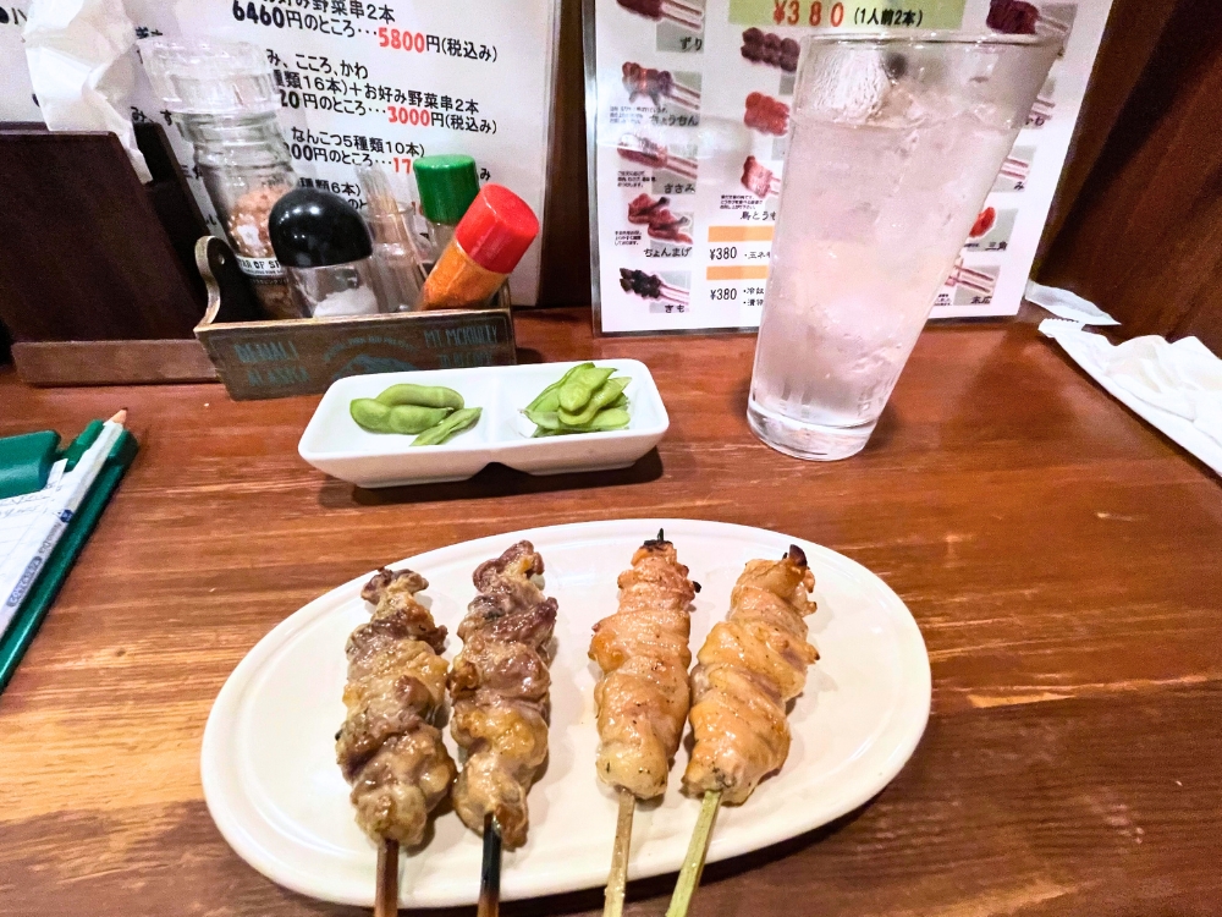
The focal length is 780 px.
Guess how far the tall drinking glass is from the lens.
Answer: 29.7 cm
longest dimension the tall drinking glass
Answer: 17.0 cm
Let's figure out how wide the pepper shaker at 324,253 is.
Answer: 4.3 cm
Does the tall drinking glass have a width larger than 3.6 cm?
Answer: Yep
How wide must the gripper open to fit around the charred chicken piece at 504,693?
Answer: 3.0 cm
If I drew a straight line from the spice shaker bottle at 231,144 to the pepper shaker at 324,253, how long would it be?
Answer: 8.0 cm
